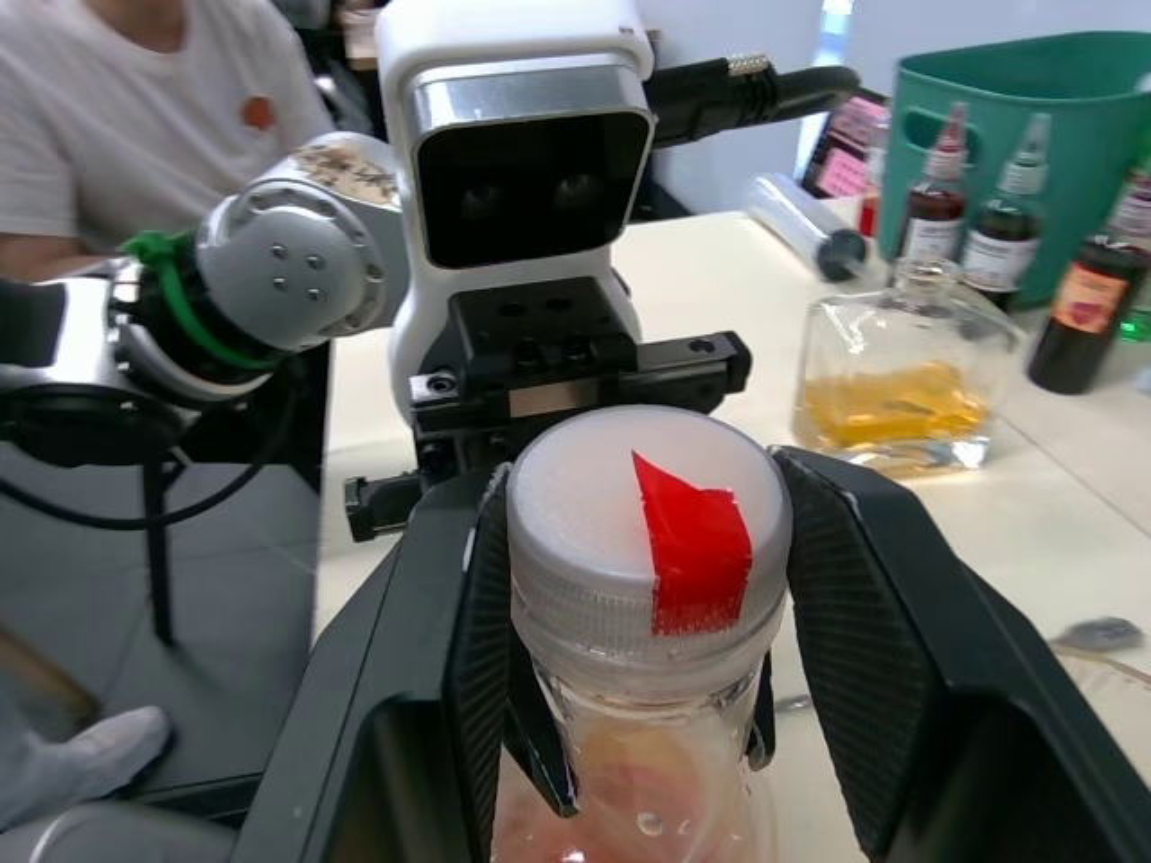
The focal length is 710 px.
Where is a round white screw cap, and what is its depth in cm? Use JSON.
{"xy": [646, 504], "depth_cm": 8.7}
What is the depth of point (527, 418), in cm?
14.4
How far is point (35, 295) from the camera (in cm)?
25.8
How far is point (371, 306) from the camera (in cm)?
24.3
